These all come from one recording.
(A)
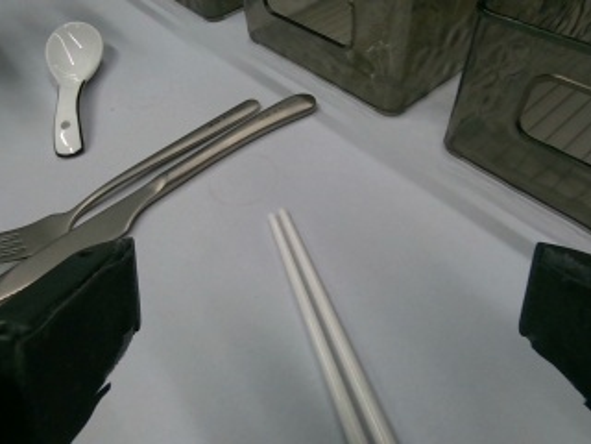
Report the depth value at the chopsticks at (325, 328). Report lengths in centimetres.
roughly 16 cm
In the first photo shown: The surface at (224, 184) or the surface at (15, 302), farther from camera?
the surface at (224, 184)
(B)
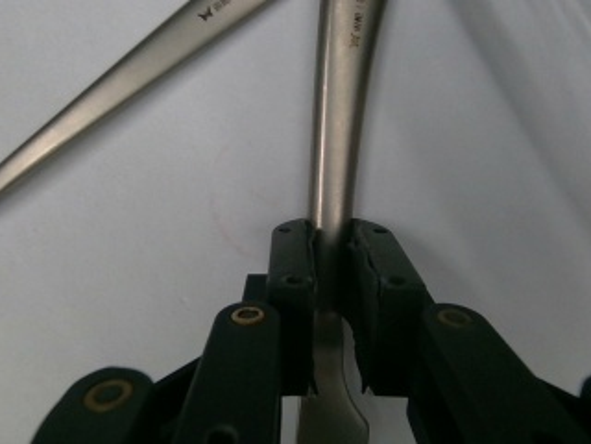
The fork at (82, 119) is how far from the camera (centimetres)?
roughly 10 cm
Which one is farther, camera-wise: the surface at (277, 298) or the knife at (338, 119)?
the knife at (338, 119)
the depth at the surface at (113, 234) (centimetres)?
roughly 11 cm
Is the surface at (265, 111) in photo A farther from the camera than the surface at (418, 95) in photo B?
yes
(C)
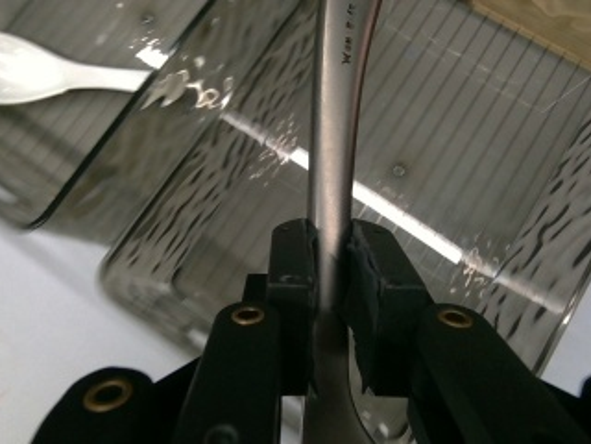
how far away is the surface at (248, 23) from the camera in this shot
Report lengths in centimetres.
roughly 20 cm
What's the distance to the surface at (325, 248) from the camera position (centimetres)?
roughly 9 cm
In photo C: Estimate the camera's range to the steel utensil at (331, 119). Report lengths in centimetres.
roughly 9 cm
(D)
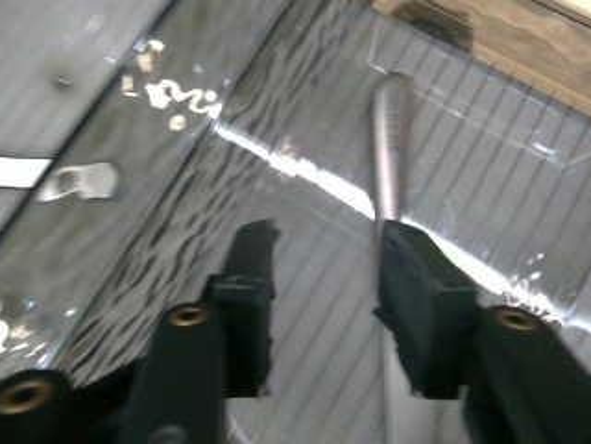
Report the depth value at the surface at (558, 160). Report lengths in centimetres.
roughly 18 cm
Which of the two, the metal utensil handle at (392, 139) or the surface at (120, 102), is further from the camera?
the metal utensil handle at (392, 139)
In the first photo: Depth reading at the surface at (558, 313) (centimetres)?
roughly 8 cm
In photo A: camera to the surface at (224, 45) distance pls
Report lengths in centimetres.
roughly 31 cm
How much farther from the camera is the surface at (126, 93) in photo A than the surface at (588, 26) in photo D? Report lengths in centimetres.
12 cm
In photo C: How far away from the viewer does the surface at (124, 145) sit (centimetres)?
roughly 17 cm
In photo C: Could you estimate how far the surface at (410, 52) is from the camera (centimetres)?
roughly 24 cm
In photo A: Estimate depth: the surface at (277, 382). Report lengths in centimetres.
roughly 15 cm
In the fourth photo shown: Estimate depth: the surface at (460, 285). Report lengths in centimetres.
roughly 7 cm
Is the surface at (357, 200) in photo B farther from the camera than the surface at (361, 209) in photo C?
no
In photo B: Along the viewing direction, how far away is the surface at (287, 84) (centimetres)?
roughly 11 cm
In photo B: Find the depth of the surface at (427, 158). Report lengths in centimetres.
roughly 11 cm
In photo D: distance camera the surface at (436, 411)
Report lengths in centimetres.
roughly 16 cm
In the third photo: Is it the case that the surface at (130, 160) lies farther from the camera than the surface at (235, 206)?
no
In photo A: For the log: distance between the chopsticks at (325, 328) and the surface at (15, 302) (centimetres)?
roughly 12 cm
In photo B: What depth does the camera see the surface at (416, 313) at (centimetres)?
roughly 7 cm
